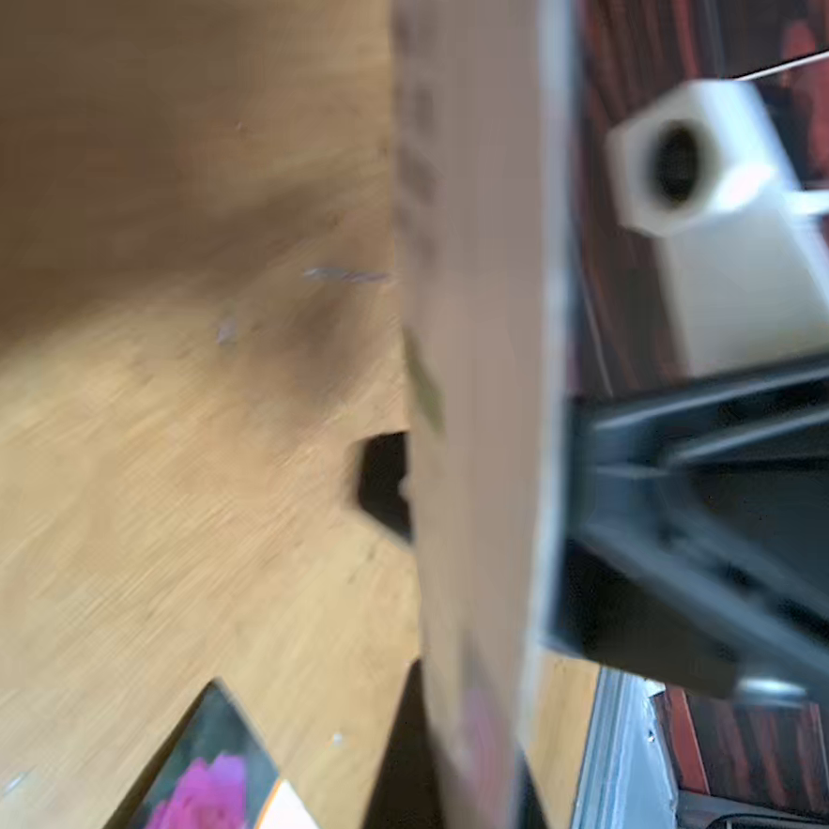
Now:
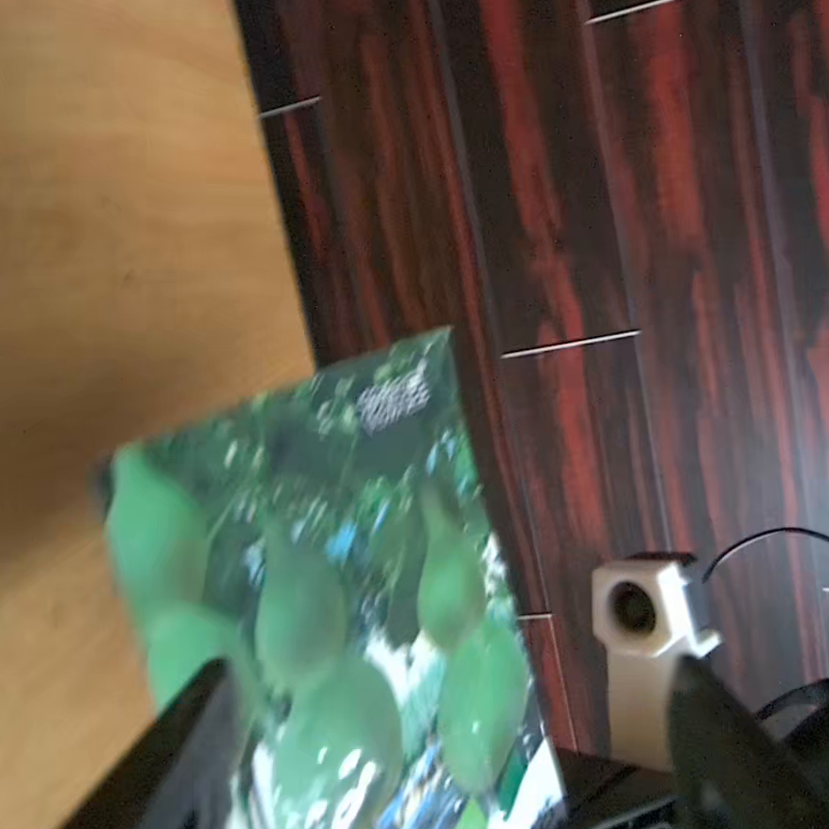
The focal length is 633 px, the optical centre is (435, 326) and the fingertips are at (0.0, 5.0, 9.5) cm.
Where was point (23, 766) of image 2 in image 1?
[113, 557]
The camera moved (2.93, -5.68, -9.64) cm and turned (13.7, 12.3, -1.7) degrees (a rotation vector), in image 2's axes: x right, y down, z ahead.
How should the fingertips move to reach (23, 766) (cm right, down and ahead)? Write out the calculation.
Same point in image 1: (113, 557)
Lens distortion: small
Without the rotation = (113, 557) rotated by (-13.7, -12.3, 1.7) degrees = (-161, 793)
Disparity in x = -161 − 23 = -184 px
Pixels from centre = -161 − 435 = -596 px
Depth = (focal length × move right − pixels from centre × move ahead) ÷ disparity = (633 × 2.93 − (-596) × (-9.64)) ÷ (-184) = (1854.69 − 5745.44) ÷ (-184) = -3890.75 ÷ (-184) = 21.1 cm
Right of the camera ≈ -13.8 cm
Down from the camera ≈ 13.8 cm
Offset = (right, down, depth) − fingertips = (-13.8, 13.8, 21.1) − (0.0, 5.0, 9.5) = (-13.8, 8.8, 11.6) cm
Between the fingers? no
